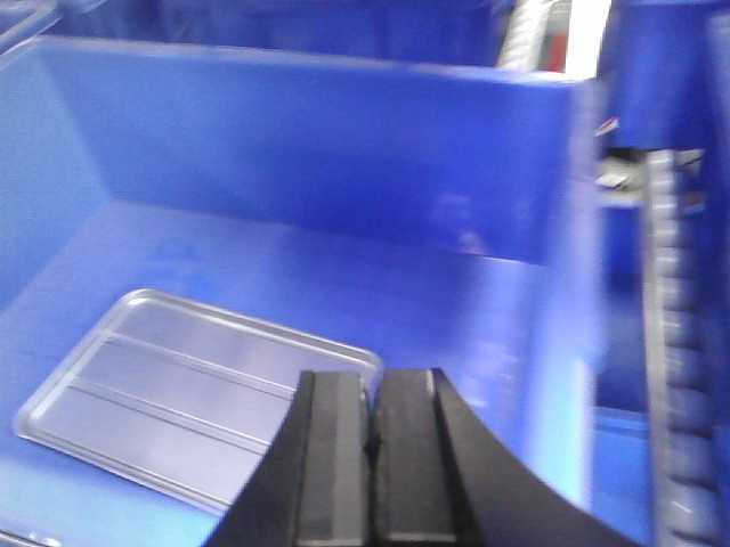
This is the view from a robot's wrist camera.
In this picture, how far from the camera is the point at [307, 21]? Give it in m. roughly 0.563 m
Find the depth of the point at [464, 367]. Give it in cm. roughly 43.3 cm
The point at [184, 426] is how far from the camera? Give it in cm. roughly 40.9 cm
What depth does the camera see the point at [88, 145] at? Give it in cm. roughly 54.1 cm
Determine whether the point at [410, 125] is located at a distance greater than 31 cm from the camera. yes
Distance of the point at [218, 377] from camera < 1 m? yes
